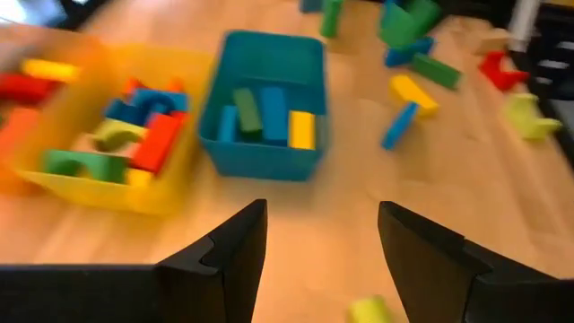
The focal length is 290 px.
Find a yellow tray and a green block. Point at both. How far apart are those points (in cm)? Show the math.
Yellow tray: at (148, 63), depth ≈ 34.4 cm
Green block: at (427, 66), depth ≈ 44.3 cm
Gap in the image plane ≈ 38.1 cm
Depth gap = 44.3 - 34.4 = 9.9 cm
Distance = sqrt(gap in the image plane^2 + depth gap^2) = sqrt(38.1^2 + 9.9^2) = 39.4 cm
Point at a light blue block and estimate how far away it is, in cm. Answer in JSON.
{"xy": [405, 117], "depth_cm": 35.9}
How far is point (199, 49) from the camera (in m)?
0.442
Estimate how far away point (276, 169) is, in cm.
29.7
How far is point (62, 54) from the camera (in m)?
0.348
